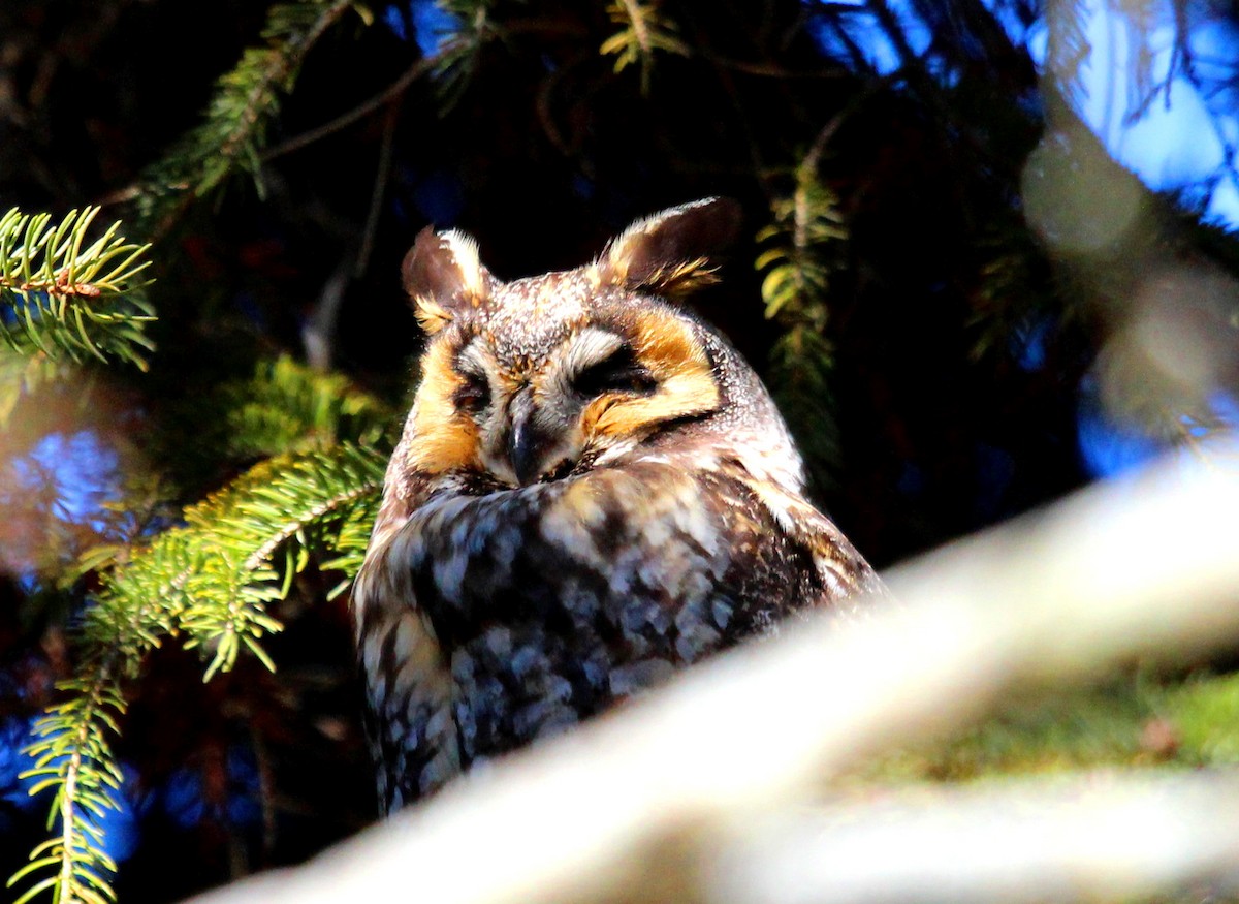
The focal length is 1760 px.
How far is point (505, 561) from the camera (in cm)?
52.9
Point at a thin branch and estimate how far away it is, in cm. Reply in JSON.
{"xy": [357, 111], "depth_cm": 65.0}
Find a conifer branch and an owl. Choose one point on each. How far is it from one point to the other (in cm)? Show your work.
Conifer branch: pixel (803, 309), depth ≈ 60.4 cm
Owl: pixel (575, 501), depth ≈ 53.4 cm
Difference in the image plane ≈ 9.9 cm
Depth difference = 60.4 - 53.4 = 7.0 cm
Straight-line distance = √(difference in the image plane² + depth difference²) = √(9.9² + 7.0²) = 12.1 cm
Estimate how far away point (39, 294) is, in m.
0.438
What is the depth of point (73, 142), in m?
0.700
